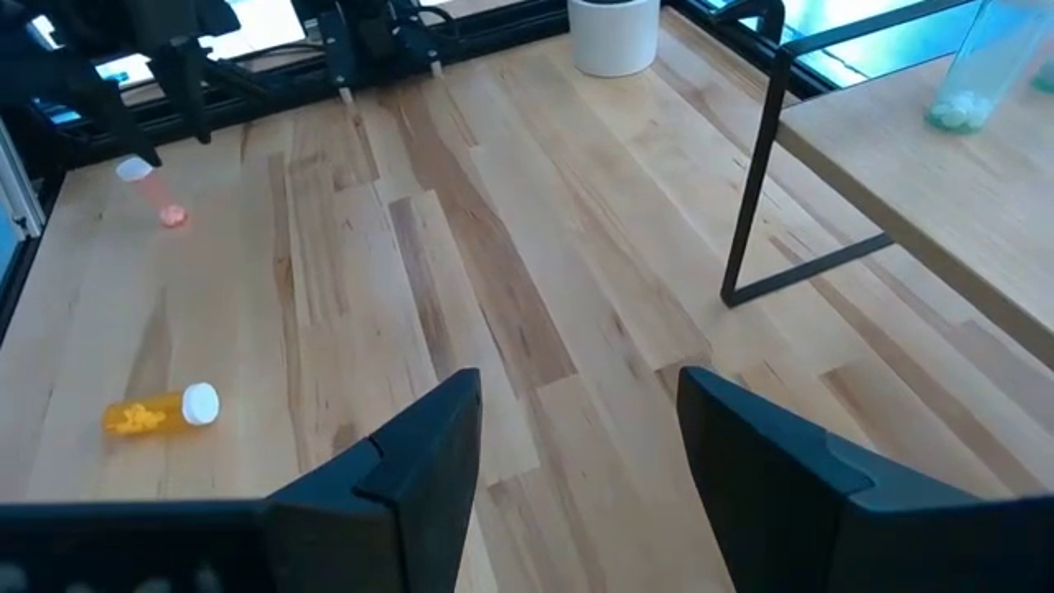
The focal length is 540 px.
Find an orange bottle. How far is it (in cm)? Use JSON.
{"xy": [170, 412], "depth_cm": 34.4}
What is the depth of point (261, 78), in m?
0.598
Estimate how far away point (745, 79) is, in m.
0.548
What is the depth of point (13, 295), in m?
0.447
